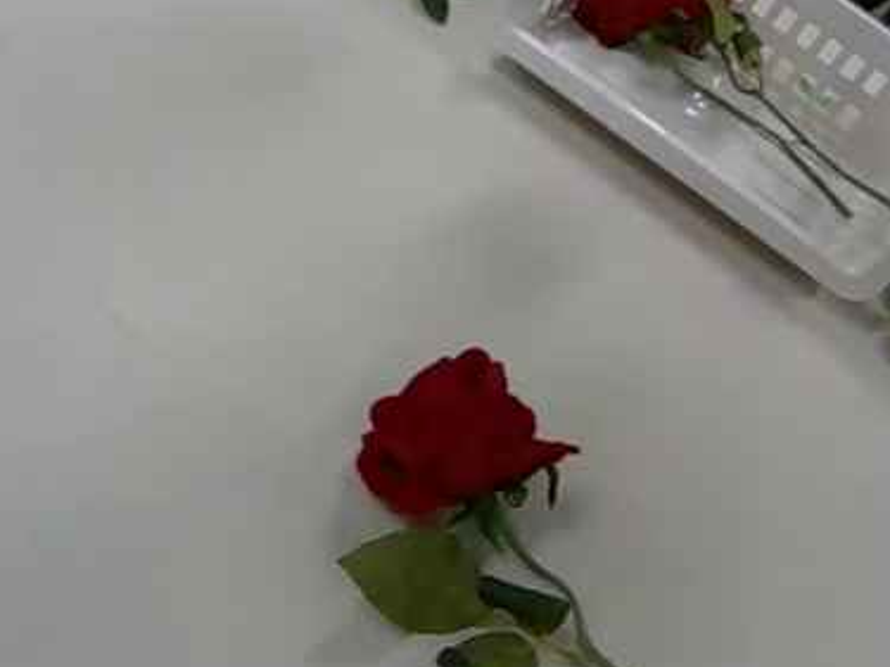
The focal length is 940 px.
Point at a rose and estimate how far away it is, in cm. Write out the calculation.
Pixel: (463, 428)
Edge pixels: (365, 485), (519, 400)
Apparent size = sqrt((519 - 365)^2 + (485 - 400)^2) = 176 px
Real size: about 7.9 cm
Depth = focal length * real size / apparent size = 940 * 7.9 / 176 = 42.2 cm
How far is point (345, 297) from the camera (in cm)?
50.5
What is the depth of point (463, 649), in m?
0.386
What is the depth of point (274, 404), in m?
0.442
